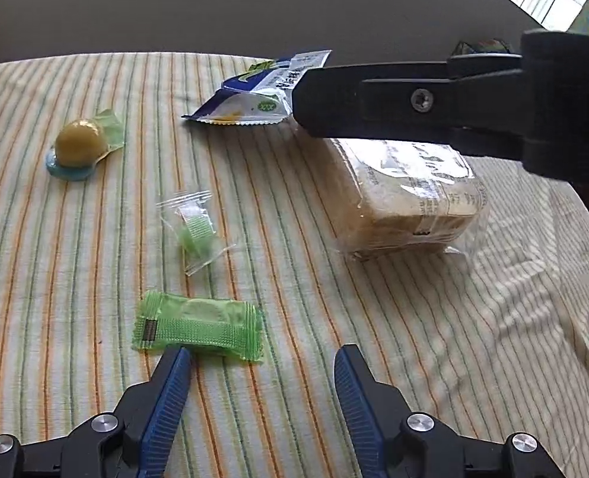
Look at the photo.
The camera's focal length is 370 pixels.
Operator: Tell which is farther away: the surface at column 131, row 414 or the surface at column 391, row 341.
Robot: the surface at column 391, row 341
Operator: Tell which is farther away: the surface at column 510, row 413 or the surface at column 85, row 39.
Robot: the surface at column 85, row 39
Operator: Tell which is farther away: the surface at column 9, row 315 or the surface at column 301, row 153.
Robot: the surface at column 301, row 153
